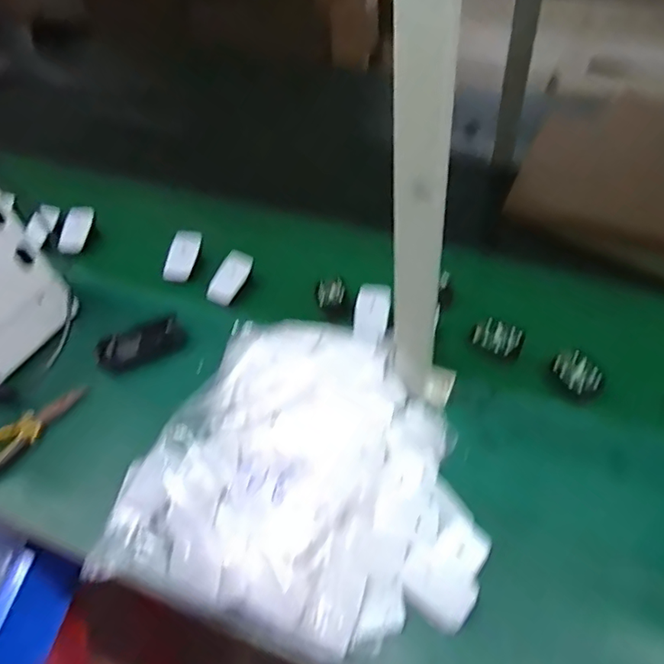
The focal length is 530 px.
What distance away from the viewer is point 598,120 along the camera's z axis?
3.629ft

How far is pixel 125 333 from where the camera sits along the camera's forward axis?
742mm

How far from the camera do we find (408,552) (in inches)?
20.36

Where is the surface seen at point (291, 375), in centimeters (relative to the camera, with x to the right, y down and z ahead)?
(-4.5, 5.0, 60.5)

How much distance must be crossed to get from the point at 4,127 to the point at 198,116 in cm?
59.3

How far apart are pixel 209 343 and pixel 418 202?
1.312ft

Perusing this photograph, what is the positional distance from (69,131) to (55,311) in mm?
1289

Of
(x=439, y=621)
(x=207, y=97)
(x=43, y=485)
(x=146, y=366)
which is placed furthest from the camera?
(x=207, y=97)

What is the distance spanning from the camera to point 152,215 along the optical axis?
2.890 ft

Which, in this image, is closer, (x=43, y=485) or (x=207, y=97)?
(x=43, y=485)

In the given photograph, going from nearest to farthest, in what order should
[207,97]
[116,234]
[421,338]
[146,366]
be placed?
[421,338] < [146,366] < [116,234] < [207,97]

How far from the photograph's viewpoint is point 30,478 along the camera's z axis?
65.2cm

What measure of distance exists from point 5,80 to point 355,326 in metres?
1.454

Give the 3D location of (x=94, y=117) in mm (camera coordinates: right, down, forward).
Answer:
(-779, -707, 1781)

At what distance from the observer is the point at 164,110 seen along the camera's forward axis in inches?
73.36

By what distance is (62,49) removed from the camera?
168.0 cm

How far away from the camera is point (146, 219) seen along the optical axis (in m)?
0.880

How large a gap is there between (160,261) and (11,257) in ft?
0.676

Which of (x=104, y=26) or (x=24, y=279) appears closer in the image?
(x=24, y=279)

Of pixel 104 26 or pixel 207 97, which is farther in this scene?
pixel 207 97

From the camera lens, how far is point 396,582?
50.5 centimetres

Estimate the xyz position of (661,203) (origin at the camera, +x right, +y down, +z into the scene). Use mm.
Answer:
(635, -248, 964)

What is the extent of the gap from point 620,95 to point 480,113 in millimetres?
347
